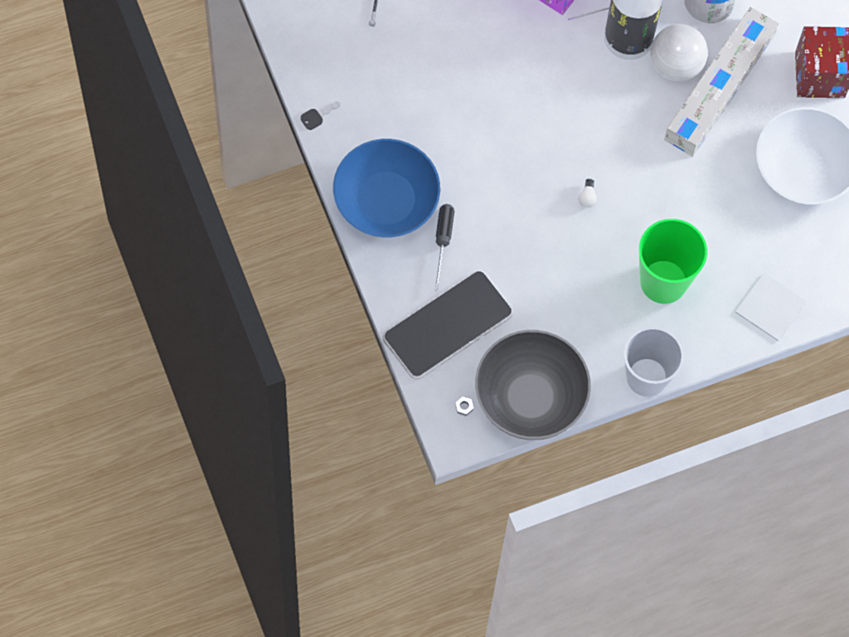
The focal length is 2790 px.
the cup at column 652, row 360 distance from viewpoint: 11.3 feet
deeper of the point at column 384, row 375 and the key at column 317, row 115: the point at column 384, row 375
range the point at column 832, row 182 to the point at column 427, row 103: 1.7 feet
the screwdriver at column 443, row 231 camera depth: 11.4 feet
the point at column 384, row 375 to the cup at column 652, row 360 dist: 3.3 feet
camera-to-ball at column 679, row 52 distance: 11.6 feet
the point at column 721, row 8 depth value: 11.7 feet
